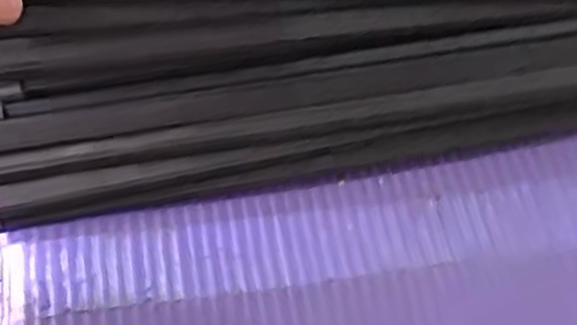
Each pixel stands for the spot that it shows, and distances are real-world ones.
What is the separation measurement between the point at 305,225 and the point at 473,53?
0.527ft

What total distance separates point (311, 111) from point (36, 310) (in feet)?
0.684

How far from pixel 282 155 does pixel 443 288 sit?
13.4 centimetres

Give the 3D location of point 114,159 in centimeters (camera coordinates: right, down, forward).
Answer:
(-10.9, -0.2, 42.9)

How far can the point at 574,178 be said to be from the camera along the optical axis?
46.5 centimetres

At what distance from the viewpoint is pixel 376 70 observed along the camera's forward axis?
17.66 inches

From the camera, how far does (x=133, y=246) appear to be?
42.9cm

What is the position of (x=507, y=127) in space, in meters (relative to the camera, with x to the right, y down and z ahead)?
(0.150, -0.024, 0.467)

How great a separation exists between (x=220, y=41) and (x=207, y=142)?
0.214ft

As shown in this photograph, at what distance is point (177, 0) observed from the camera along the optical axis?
1.421ft

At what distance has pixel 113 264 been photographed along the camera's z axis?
0.424m

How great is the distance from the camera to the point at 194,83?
1.442 feet

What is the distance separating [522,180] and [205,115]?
0.718ft

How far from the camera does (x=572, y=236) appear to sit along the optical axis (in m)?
0.450

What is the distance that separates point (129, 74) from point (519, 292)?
284mm

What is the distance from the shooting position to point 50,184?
0.423 m

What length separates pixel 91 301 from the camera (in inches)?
16.31

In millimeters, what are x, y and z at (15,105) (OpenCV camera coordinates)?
(-171, -36, 431)
